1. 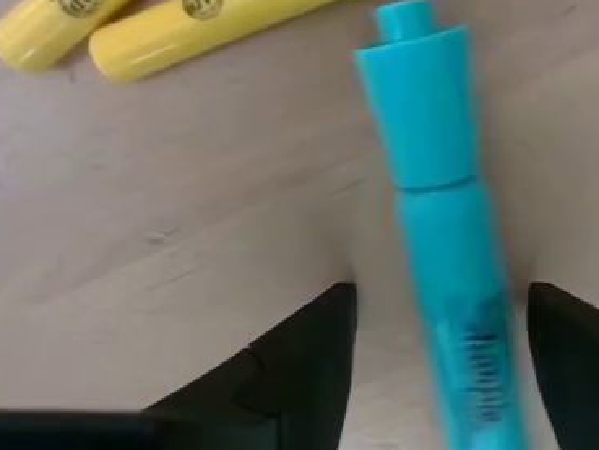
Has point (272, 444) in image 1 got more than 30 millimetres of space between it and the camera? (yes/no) Yes
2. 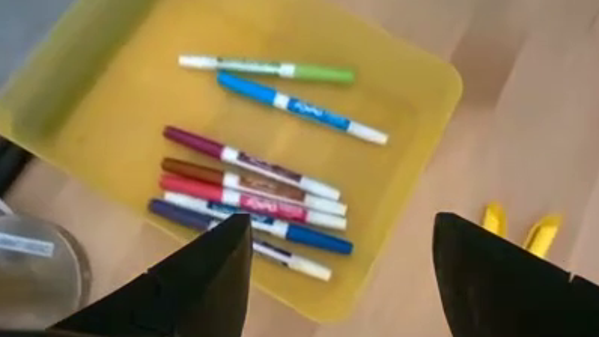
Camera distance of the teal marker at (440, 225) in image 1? 90 millimetres
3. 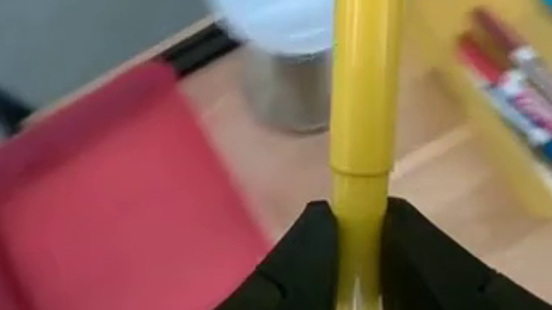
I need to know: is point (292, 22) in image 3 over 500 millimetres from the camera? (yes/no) No
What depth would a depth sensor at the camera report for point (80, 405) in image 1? 124 millimetres
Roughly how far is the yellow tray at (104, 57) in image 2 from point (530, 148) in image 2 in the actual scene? 339 millimetres
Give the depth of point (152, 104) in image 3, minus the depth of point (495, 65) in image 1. 331 millimetres
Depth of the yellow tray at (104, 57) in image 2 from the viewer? 375 millimetres
